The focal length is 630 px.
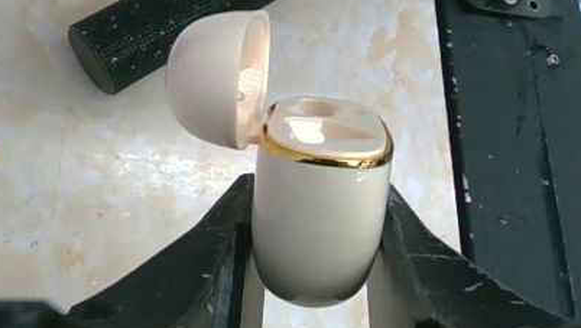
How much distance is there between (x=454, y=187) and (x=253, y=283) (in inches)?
11.02

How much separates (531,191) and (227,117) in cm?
30.6

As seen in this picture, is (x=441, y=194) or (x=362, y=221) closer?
(x=362, y=221)

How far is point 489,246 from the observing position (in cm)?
36.0

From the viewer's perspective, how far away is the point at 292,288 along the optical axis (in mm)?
100

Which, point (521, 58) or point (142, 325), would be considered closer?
point (142, 325)

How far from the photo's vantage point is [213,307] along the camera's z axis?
8.1cm

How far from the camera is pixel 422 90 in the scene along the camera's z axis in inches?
15.01

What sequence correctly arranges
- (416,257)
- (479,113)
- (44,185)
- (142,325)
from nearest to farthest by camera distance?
(142,325)
(416,257)
(44,185)
(479,113)

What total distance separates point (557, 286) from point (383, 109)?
0.475 feet

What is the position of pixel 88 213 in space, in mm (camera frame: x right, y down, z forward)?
(-95, 23, 301)

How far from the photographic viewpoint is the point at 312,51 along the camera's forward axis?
365 millimetres

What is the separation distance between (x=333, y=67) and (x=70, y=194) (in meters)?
0.162

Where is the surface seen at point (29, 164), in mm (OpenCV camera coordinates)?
(-123, 0, 299)

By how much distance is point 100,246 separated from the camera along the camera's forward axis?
298 millimetres

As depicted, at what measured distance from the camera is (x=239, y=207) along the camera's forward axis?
12.3 centimetres

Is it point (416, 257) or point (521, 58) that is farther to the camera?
point (521, 58)

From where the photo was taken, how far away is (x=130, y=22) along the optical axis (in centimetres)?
29.6

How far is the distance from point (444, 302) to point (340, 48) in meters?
0.305

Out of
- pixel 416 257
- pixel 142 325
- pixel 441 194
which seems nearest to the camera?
pixel 142 325

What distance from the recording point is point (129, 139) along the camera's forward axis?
1.041 ft

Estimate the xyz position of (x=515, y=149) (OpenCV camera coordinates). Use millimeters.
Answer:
(141, -9, 385)

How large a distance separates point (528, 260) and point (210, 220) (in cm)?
29.5
